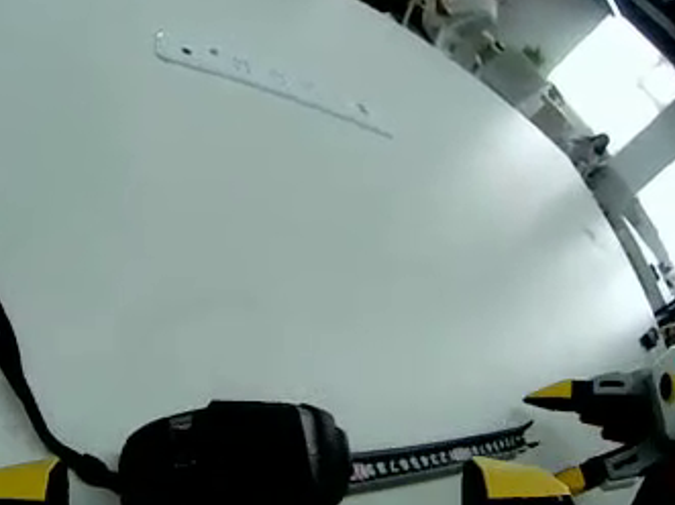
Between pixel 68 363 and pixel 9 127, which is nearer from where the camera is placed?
pixel 68 363

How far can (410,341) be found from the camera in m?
0.326

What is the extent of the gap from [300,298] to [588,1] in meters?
6.181

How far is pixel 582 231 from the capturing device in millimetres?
888

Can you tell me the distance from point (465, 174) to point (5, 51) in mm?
575

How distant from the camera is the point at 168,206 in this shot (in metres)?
0.261

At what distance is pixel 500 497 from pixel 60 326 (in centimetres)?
20.1

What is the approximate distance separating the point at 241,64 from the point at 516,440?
44.9cm

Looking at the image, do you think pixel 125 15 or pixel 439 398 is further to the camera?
pixel 125 15

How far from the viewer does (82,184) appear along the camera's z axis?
23.1 cm

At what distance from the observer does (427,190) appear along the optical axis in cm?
48.7

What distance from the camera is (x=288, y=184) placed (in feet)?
1.135

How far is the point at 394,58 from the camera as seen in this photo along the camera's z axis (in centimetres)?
74.5

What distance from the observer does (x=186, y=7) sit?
1.421 feet

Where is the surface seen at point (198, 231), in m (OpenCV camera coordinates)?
(-0.088, -0.014, 0.266)

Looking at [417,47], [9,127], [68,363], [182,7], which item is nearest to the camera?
[68,363]

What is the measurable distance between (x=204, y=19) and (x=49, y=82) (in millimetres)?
241

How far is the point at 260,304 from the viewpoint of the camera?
0.263 m

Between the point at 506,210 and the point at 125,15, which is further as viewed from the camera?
the point at 506,210

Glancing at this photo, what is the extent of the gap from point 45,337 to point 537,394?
15.15 inches

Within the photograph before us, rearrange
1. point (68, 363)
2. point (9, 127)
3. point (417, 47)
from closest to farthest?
point (68, 363)
point (9, 127)
point (417, 47)

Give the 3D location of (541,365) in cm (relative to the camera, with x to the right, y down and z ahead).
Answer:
(23.0, 12.3, 43.3)

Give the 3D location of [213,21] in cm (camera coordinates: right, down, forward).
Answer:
(-14.0, -27.6, 44.4)
